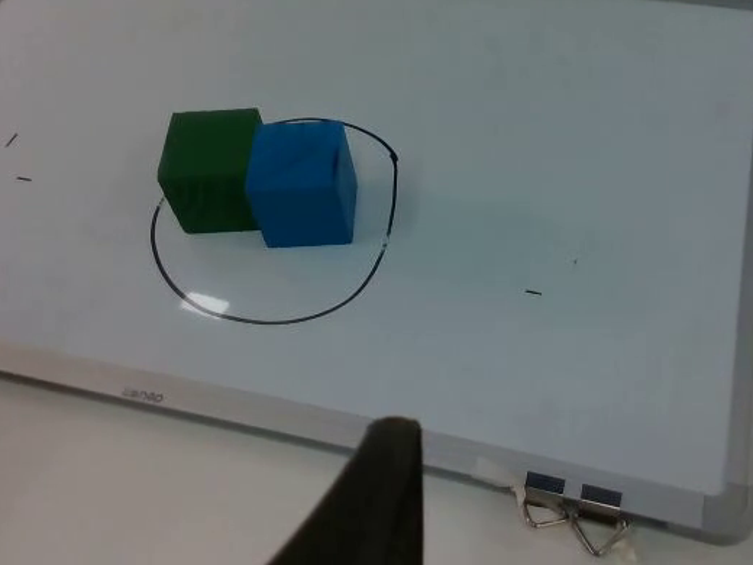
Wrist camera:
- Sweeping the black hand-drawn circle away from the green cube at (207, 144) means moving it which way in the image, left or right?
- Right
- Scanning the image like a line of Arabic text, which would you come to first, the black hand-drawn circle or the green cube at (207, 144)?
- The black hand-drawn circle
